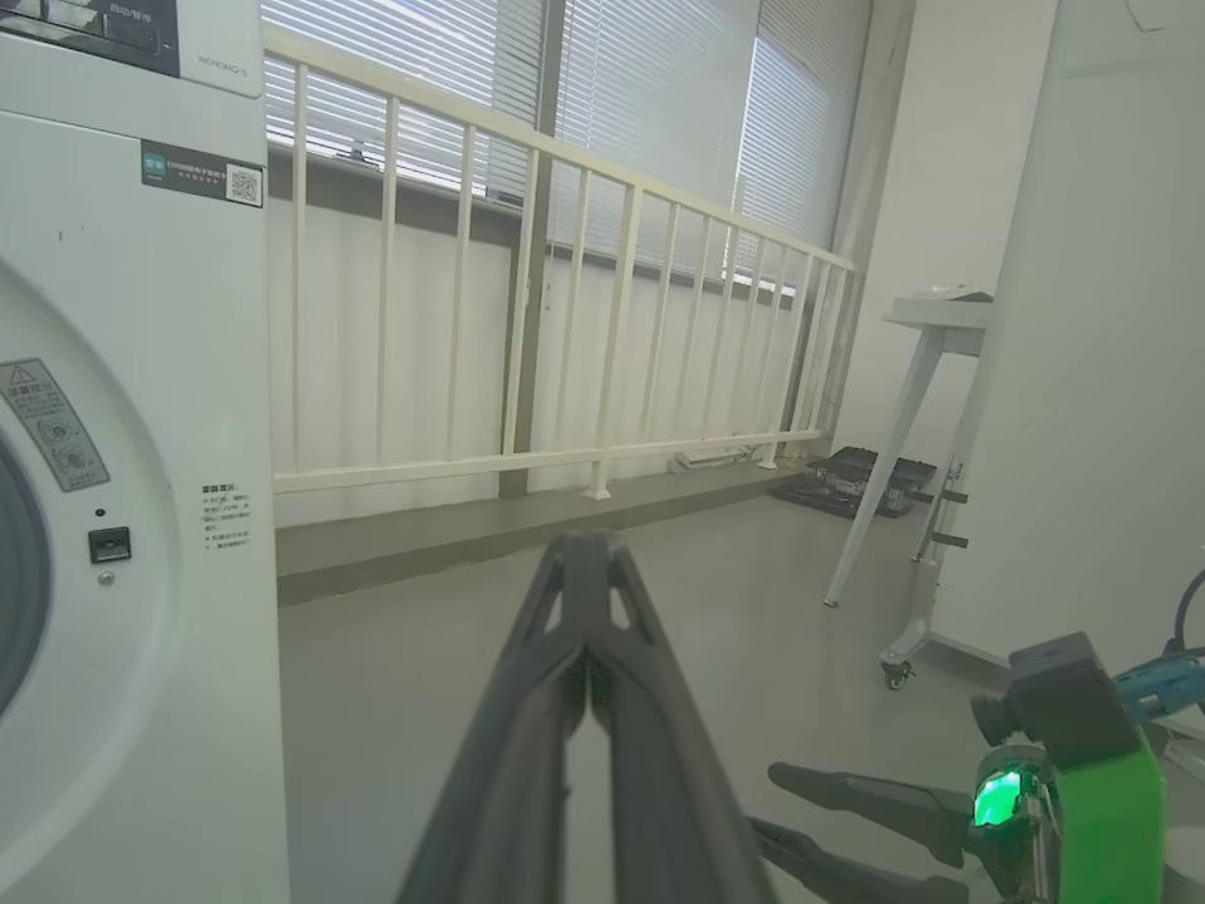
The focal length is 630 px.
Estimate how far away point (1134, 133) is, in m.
1.012
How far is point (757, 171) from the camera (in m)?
2.133
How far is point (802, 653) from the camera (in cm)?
125.3
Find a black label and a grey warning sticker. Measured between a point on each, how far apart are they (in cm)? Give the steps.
Black label: at (200, 172), depth: about 35.1 cm
Grey warning sticker: at (45, 426), depth: about 33.4 cm
Gap in the image plane: about 16.4 cm
Depth gap = 35.1 - 33.4 = 1.7 cm
Distance = sqrt(gap in the image plane^2 + depth gap^2) = sqrt(16.4^2 + 1.7^2) = 16.5 cm
